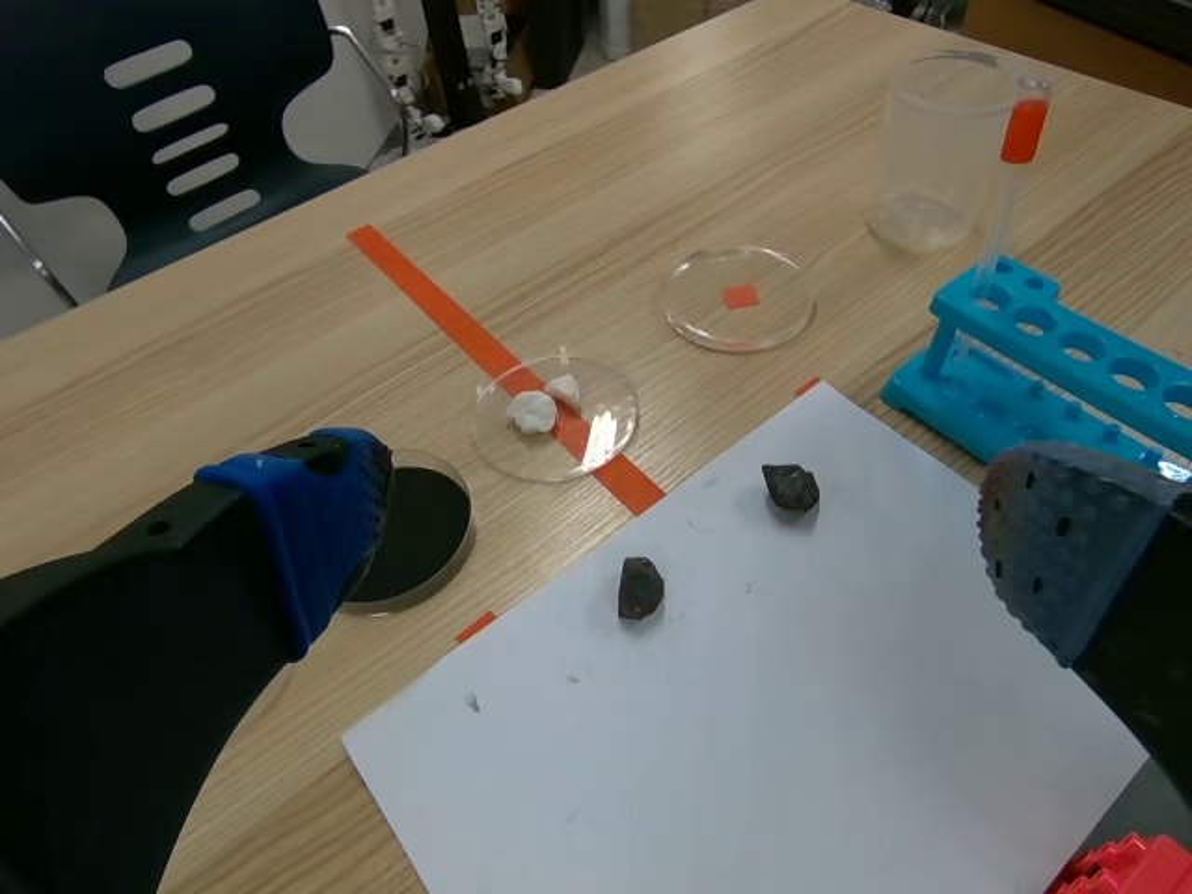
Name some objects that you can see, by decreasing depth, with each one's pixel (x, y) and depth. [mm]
1. black chair: [168, 114]; 941 mm
2. clear petri dish: [742, 298]; 446 mm
3. clear plastic beaker: [948, 110]; 401 mm
4. white stone: [567, 388]; 397 mm
5. clear petri dish: [583, 440]; 388 mm
6. white stone: [533, 412]; 386 mm
7. blue test tube rack: [1002, 367]; 380 mm
8. clear petri dish: [429, 535]; 351 mm
9. black rock: [794, 488]; 340 mm
10. black rock: [641, 589]; 313 mm
11. white paper sheet: [801, 669]; 304 mm
12. test tube: [1019, 148]; 283 mm

